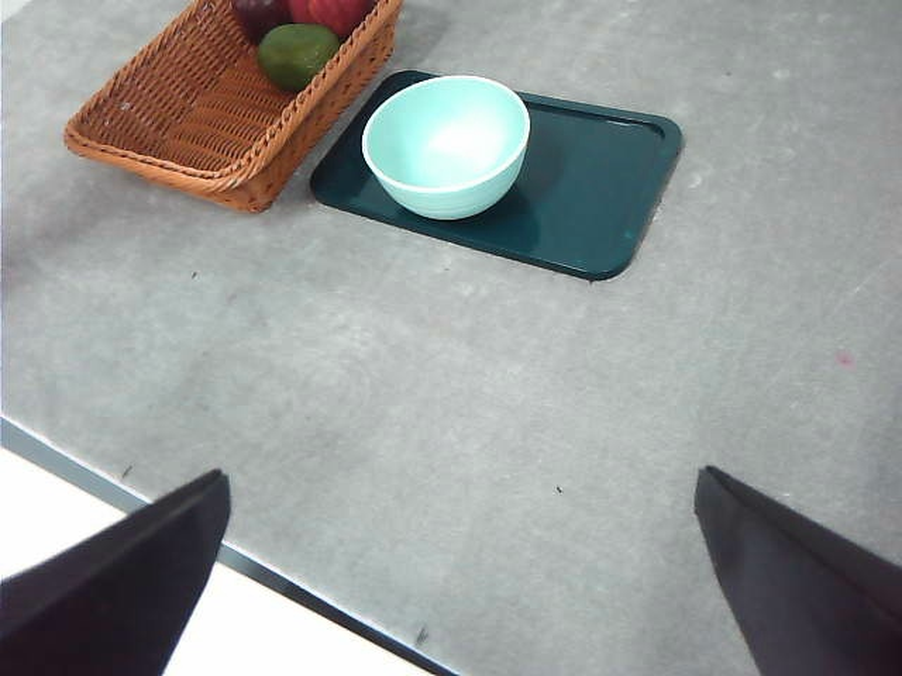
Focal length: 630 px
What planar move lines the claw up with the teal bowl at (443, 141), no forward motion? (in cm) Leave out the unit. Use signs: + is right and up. [-1.5, +3.4]
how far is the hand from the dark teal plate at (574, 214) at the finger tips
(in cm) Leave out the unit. 37.1
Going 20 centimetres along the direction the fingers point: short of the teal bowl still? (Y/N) Y.
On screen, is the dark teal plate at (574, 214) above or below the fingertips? Above.
